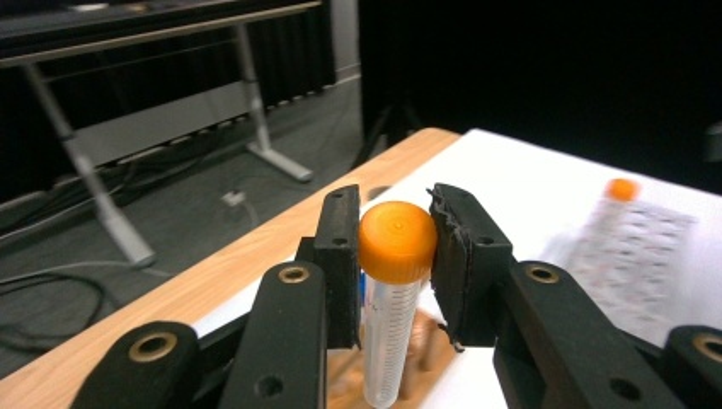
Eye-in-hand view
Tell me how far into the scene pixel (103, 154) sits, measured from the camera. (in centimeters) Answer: 145 cm
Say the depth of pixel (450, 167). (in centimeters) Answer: 58 cm
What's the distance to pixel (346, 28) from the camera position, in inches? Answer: 105 in
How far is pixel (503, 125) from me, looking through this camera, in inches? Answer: 49 in
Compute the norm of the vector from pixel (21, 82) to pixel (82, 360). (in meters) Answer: 1.80 m
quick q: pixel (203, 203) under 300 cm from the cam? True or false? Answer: True
